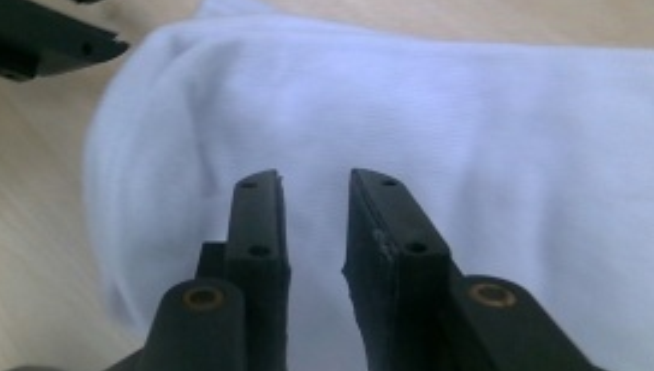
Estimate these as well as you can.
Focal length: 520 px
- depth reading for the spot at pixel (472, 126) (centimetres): 12
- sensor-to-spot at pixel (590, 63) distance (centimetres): 13
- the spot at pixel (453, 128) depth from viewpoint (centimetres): 12
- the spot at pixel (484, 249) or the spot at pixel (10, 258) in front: spot at pixel (484, 249)
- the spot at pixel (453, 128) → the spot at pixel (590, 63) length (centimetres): 4
